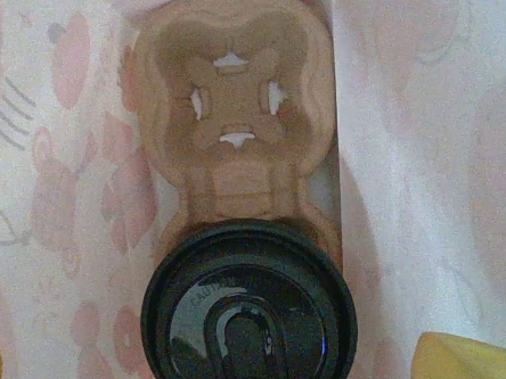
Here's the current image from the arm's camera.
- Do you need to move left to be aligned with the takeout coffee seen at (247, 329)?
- No.
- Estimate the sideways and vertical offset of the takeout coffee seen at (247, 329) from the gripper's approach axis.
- Move 0.016 meters right and 0.052 meters down.
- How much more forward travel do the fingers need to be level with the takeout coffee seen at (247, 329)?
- About 0.062 meters, forward only.
